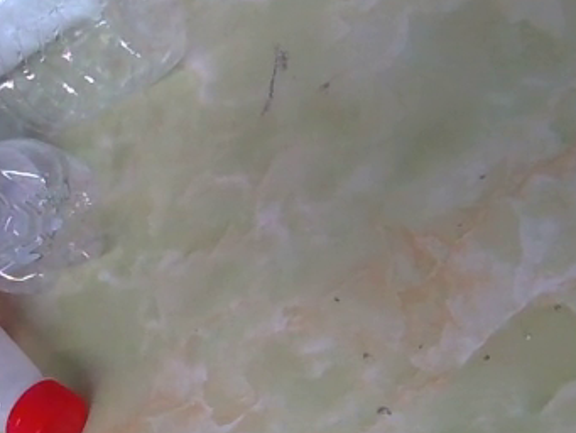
* **larger camera distance point x=233, y=244 or the worktop @ x=440, y=303:** point x=233, y=244
* **point x=183, y=163 depth (cm):** 27.9
* **the worktop @ x=440, y=303 / point x=478, y=147 distance (cm):** 5.3
* **point x=541, y=306 depth estimate (cm):** 20.6
* **point x=429, y=112 depth value (cm):** 23.8
* **farther of point x=394, y=220 and point x=169, y=249:** point x=169, y=249
* **depth of point x=478, y=147 (cm):** 22.7
